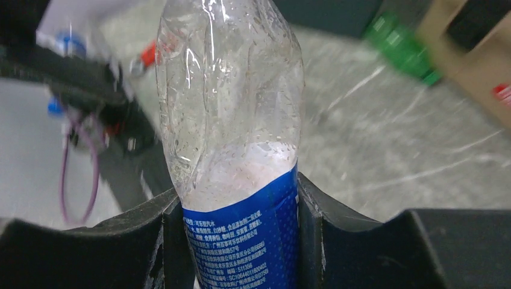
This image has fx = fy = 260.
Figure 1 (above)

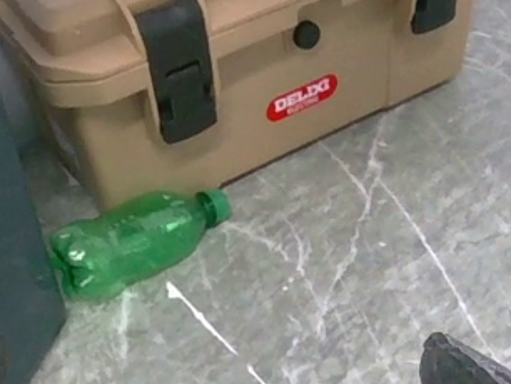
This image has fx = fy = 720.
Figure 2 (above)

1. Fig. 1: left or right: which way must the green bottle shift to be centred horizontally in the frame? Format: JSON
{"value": "left"}
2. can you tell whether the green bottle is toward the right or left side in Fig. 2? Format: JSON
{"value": "left"}
